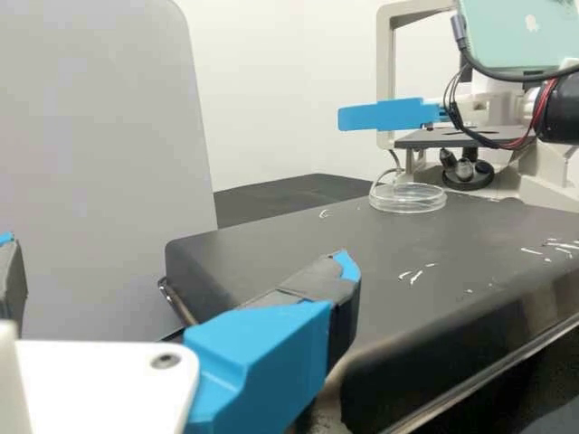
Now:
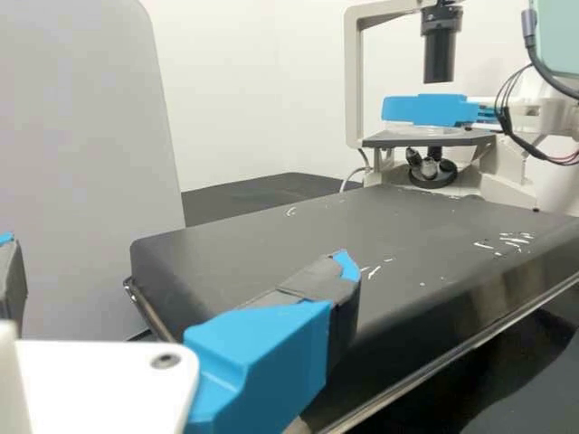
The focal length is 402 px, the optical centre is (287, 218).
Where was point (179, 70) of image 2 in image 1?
[208, 73]
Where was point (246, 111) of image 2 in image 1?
[273, 113]
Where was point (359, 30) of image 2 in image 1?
[392, 29]
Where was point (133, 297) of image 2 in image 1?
[168, 298]
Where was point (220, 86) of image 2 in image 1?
[247, 88]
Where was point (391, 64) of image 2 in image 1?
[421, 63]
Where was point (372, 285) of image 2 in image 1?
[415, 290]
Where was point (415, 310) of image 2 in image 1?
[464, 318]
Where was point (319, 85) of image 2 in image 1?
[347, 86]
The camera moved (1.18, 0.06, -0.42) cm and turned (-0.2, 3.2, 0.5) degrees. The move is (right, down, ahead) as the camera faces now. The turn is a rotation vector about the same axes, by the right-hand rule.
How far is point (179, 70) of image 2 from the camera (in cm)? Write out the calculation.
Match in image 1: (208, 73)
Lens distortion: small
Without the rotation = (208, 73) rotated by (0.2, -3.2, -0.5) degrees = (183, 70)
Shift in x = 183 − 179 = 4 px, too small to triangulate
Depth ≈ 126.5 cm
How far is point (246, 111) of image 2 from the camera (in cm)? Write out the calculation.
Match in image 1: (273, 113)
Lens distortion: small
Without the rotation = (273, 113) rotated by (0.2, -3.2, -0.5) degrees = (250, 111)
Shift in x = 250 − 246 = 4 px, too small to triangulate
Depth ≈ 144.0 cm
